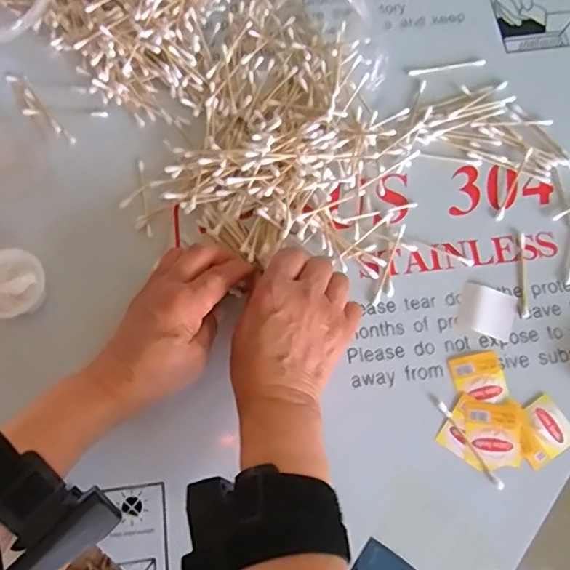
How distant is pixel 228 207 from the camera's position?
0.423 m

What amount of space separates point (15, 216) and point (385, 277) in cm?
32.4

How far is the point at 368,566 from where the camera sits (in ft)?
1.175

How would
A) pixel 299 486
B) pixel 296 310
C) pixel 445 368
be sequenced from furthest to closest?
pixel 445 368
pixel 296 310
pixel 299 486

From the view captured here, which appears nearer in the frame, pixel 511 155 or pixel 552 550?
pixel 552 550

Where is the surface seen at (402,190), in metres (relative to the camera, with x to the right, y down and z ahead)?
(0.102, -0.082, 0.447)

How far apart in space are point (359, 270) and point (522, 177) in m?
0.167

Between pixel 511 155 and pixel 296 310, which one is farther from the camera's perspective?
pixel 511 155

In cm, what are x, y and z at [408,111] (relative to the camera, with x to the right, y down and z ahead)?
(11.0, -15.3, 45.5)

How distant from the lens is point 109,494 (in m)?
0.368

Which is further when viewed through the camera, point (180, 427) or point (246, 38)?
point (246, 38)

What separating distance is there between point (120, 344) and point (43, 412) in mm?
62

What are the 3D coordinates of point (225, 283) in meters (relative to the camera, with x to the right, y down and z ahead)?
(-0.043, -0.001, 0.373)

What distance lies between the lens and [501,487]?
1.217 ft

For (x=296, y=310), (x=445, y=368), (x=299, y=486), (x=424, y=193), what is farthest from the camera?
(x=424, y=193)

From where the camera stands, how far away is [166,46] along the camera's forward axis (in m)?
0.445

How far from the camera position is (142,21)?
1.438 feet

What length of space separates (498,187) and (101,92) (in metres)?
0.357

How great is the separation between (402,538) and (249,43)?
0.435 metres

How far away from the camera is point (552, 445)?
15.01 inches

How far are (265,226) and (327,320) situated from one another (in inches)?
4.06

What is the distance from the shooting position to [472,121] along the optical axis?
1.504 feet

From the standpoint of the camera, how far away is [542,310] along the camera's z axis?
1.360 ft
